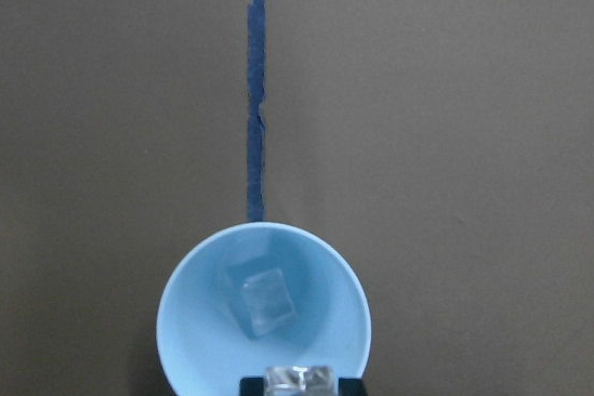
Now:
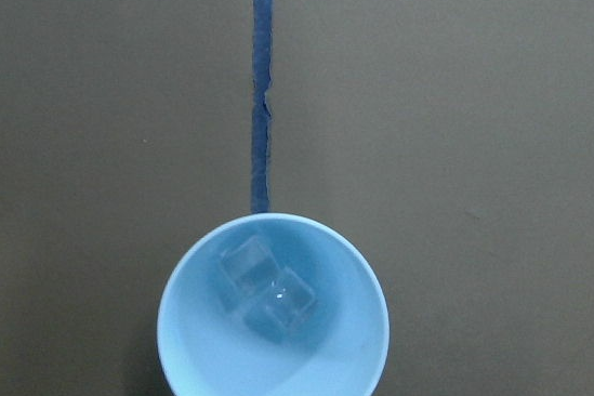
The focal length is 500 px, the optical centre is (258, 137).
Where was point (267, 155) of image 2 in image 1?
[262, 164]
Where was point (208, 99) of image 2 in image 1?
[205, 112]
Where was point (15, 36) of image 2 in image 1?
[23, 54]
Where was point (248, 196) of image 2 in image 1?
[244, 203]
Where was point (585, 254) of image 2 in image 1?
[566, 257]
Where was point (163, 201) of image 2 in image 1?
[164, 209]
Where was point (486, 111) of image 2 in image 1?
[469, 121]
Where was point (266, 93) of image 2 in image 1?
[260, 106]
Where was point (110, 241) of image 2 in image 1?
[114, 247]
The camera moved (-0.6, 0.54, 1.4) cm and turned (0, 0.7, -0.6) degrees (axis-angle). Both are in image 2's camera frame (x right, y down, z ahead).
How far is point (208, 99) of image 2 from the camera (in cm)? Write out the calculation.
Same point in image 1: (205, 112)
Lens distortion: small
With the camera's turn undone = (205, 112) rotated by (0, -0.7, 0.6) degrees = (199, 111)
Disparity in y = 111 - 99 = 12 px
Pixels from centre = 111 - 137 = -26 px
Depth = (focal length * move down - pixels from centre * move ahead) / disparity = (500 * 0.54 - (-26) * 1.4) / 12 = (270 - (-36.4)) / 12 = 306.4 / 12 = 25.5 cm
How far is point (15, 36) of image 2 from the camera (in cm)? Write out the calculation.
Same point in image 1: (23, 54)
Lens distortion: small
With the camera's turn undone = (23, 54) rotated by (0, -0.7, 0.6) degrees = (16, 51)
Disparity in y = 51 - 36 = 15 px
Pixels from centre = 51 - 137 = -86 px
Depth = (focal length * move down - pixels from centre * move ahead) / disparity = (500 * 0.54 - (-86) * 1.4) / 15 = (270 - (-120.4)) / 15 = 390.4 / 15 = 26.0 cm
